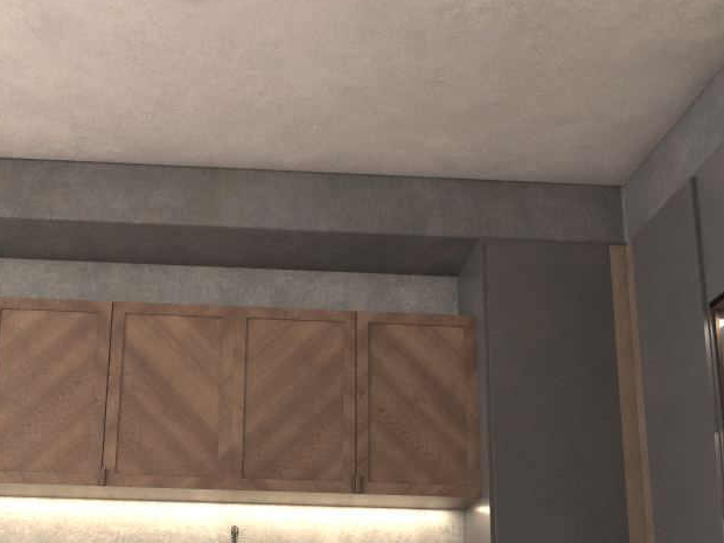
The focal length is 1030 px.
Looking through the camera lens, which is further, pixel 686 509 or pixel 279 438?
pixel 279 438

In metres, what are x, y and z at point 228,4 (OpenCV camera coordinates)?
(-0.48, -0.94, 3.77)

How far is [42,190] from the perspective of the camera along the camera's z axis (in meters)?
4.72

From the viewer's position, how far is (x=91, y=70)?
13.6 feet

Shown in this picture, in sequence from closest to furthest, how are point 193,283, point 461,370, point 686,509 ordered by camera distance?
point 686,509 < point 461,370 < point 193,283

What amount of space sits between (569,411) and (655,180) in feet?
3.56

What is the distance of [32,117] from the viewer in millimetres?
4439

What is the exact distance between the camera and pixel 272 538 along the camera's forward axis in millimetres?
4741

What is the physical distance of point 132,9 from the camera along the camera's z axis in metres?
3.78

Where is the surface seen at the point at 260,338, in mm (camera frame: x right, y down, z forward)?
(-466, 306, 4744)

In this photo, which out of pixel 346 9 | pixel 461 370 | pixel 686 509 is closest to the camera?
pixel 346 9

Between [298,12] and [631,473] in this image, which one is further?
[631,473]

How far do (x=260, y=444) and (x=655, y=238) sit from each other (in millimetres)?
1944

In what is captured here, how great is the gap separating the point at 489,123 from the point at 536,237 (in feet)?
2.22

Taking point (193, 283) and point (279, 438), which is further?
point (193, 283)

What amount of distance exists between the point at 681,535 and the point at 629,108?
1.76 metres

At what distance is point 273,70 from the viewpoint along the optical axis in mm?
4162

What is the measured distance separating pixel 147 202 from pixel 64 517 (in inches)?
59.9

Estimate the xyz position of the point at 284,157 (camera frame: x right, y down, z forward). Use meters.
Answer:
(-0.36, -0.52, 4.81)

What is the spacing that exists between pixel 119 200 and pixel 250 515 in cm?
160

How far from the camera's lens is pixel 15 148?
15.4ft

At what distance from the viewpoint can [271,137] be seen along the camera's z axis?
464cm

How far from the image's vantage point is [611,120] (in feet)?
15.0
